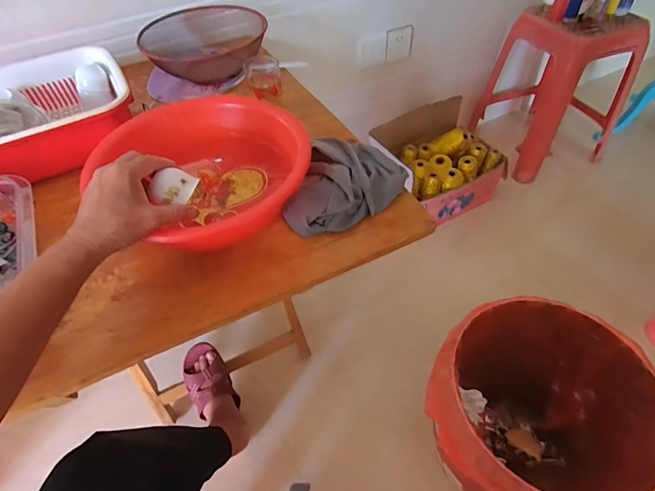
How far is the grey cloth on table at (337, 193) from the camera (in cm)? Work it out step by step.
Edge pixels: (283, 217), (407, 173)
Actual span ≈ 17.8 cm
Span in the image = √((407 - 283)² + (217 - 173)²) = 132 px
Focal length ≈ 380 px
Depth = focal length · actual span / span in the image = 380 · 17.8 / 132 = 51.2 cm
